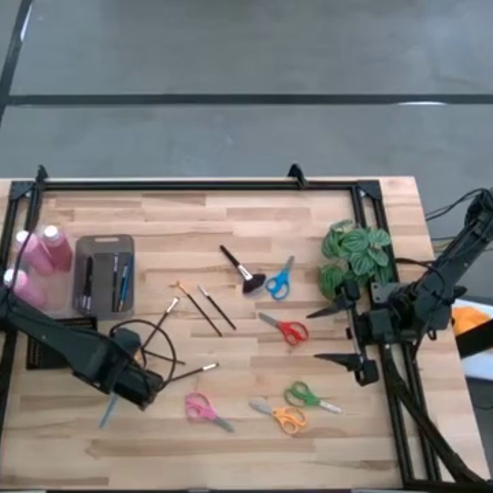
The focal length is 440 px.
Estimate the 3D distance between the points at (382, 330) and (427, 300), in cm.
9.0
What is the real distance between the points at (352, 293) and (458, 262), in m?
0.212
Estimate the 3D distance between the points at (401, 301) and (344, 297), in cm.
18.8
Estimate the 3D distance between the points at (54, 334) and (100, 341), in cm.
7.5
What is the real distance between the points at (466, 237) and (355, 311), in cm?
25.6
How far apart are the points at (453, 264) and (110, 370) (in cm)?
65.7
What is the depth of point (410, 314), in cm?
74.6
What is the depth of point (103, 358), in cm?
71.0
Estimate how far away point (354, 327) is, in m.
0.799
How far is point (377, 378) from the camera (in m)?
0.742
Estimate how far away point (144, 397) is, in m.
0.742
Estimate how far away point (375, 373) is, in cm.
74.5
